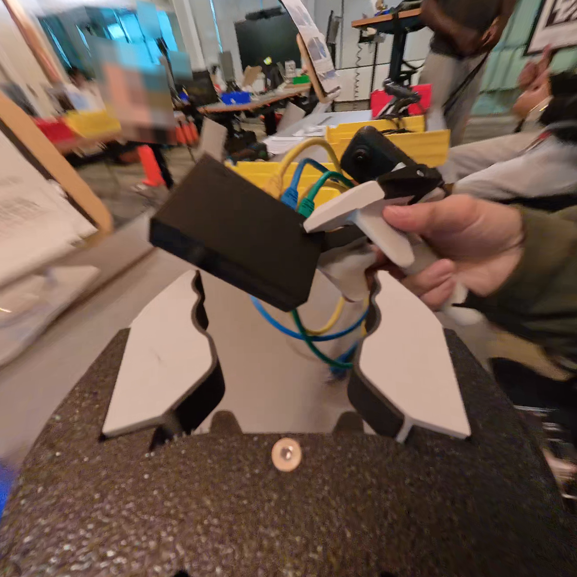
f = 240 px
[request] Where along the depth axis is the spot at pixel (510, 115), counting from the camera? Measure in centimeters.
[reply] Its depth is about 355.6 centimetres.
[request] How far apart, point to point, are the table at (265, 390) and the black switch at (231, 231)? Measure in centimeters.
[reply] I'd say 20.4 centimetres.
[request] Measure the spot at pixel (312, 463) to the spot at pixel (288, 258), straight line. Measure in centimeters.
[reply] ~9.7 centimetres
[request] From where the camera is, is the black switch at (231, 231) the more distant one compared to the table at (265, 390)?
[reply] No.
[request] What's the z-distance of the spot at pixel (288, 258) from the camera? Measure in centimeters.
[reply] Looks like 13.0 centimetres.
